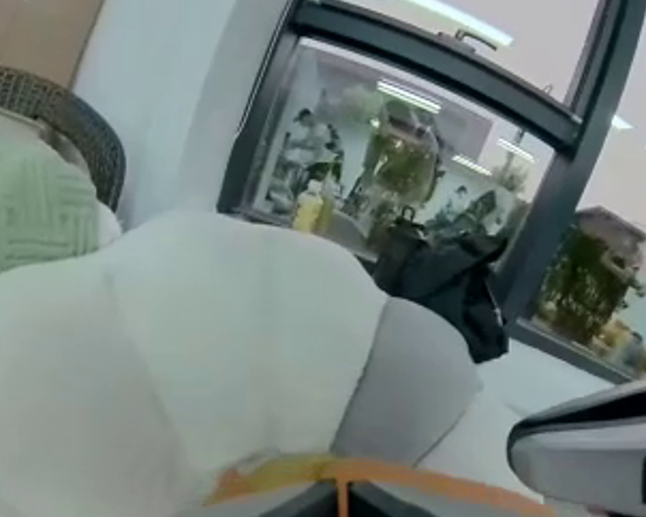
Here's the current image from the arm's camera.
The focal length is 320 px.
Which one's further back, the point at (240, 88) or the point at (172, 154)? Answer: the point at (240, 88)
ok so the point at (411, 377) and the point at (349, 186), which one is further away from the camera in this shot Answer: the point at (349, 186)
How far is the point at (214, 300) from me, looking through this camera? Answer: 418 mm
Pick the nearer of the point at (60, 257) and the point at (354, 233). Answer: the point at (60, 257)
